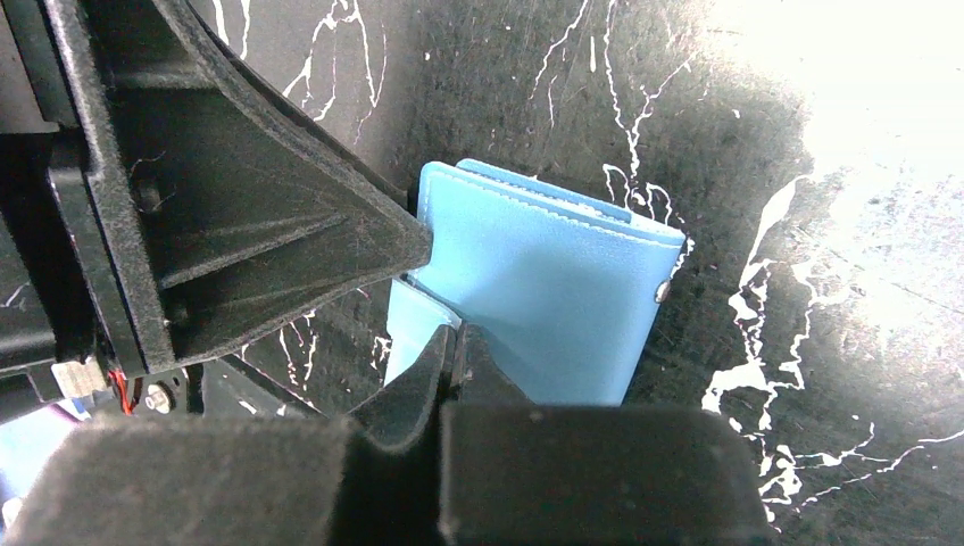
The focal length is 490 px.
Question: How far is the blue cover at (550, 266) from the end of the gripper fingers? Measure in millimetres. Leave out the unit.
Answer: 36

